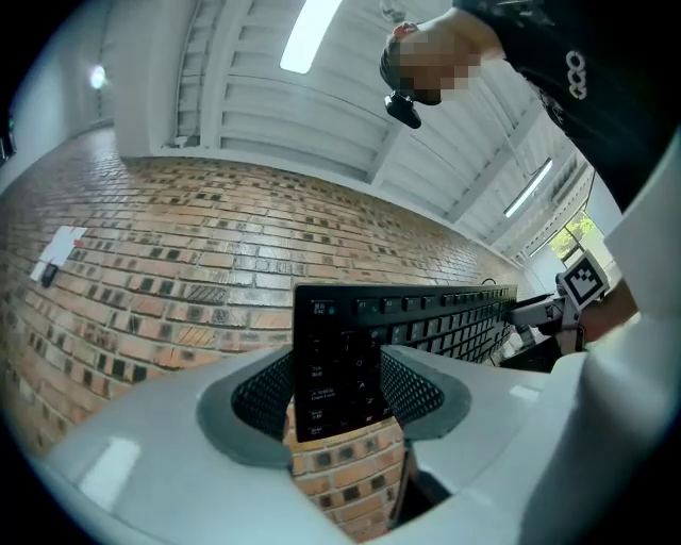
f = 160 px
I'd like to know the distance between the surface at 420,177 and the surface at 460,202. Use cm.

89.3cm

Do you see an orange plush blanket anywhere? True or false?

false

Please tell me the depth of the surface at 387,234 as seen from the camera. Use cm.

94.5cm

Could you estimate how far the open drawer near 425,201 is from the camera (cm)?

I can't find the open drawer in this picture.

